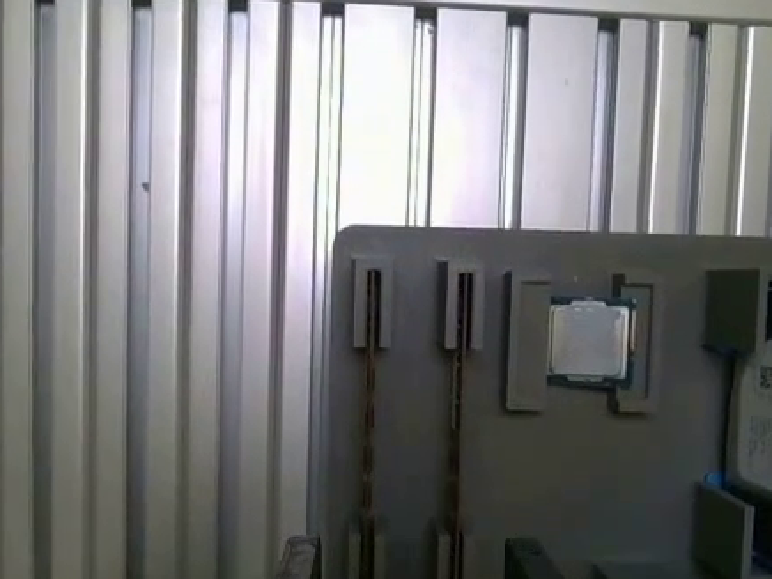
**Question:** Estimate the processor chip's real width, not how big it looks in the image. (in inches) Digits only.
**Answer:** 1.3

